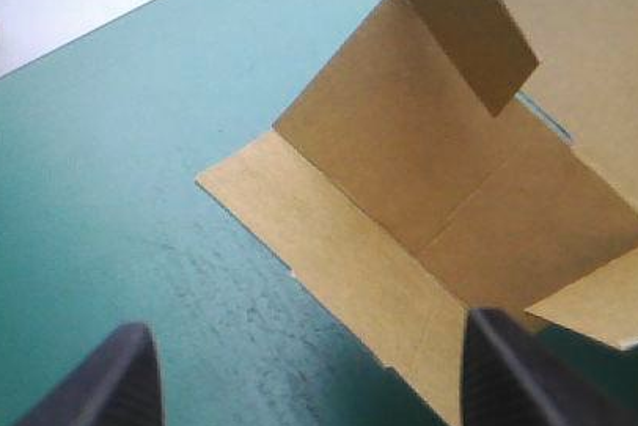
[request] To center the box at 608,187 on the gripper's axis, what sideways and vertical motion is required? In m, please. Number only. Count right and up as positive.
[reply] (0.163, -0.083)
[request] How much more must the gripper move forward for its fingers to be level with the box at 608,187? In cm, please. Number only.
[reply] 27.9
